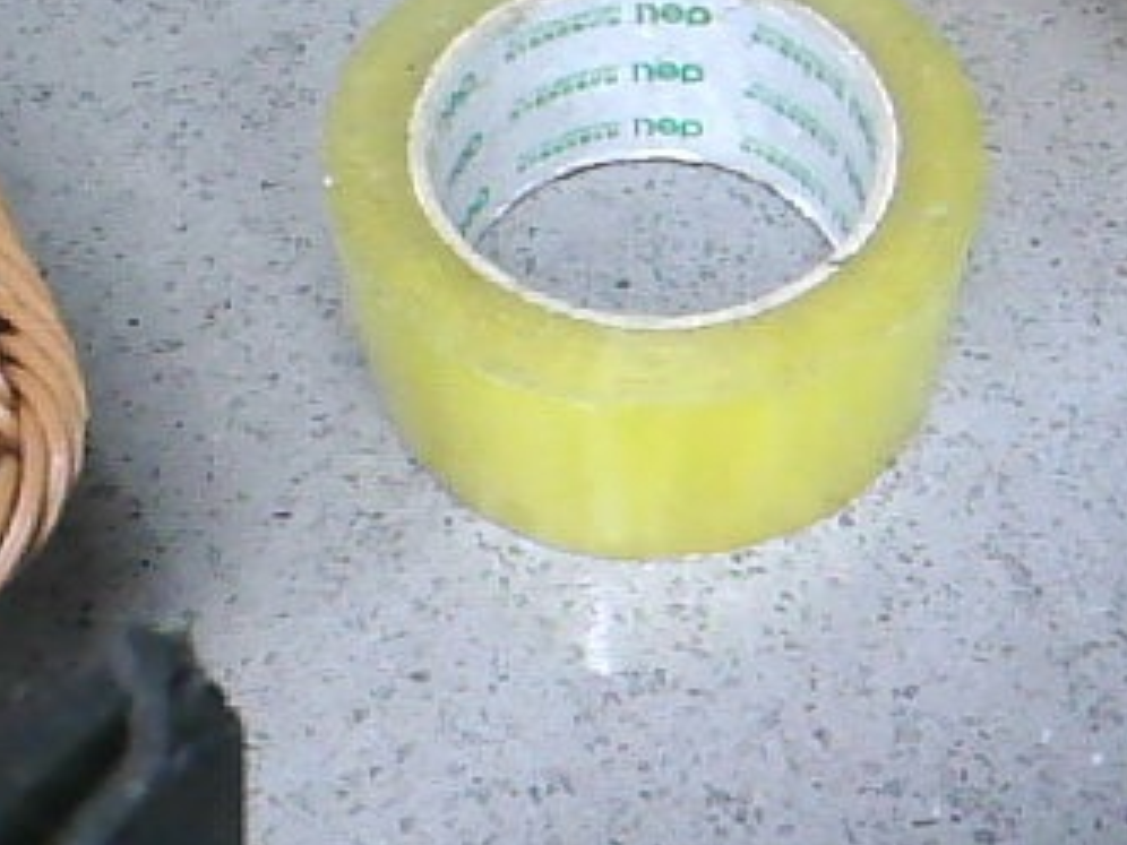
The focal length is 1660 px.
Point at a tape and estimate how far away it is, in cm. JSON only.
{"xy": [636, 39], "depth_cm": 31.4}
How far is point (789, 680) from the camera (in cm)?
27.5
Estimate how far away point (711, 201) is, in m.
0.336
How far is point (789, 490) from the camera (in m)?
0.279
